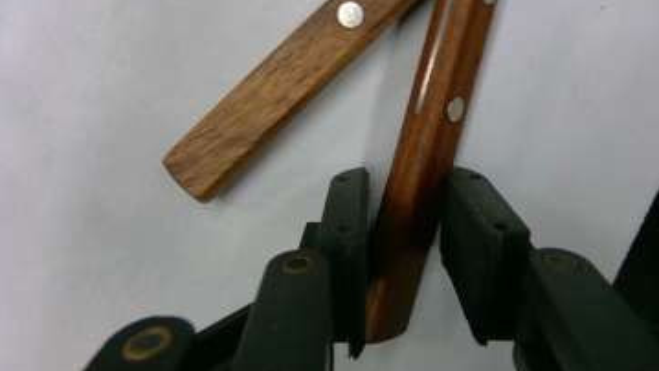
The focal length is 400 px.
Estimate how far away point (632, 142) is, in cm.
10.5
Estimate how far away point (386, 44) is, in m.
0.105
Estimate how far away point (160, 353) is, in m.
0.053
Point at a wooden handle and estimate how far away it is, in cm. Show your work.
Location: (406, 223)
Edges: (400, 138), (453, 152)
Apparent span = sqrt((453 - 400)**2 + (152 - 138)**2) = 55 px
Real span ~ 1.3 cm
Depth = focal length * real span / apparent span = 400 * 1.3 / 55 = 9.5 cm
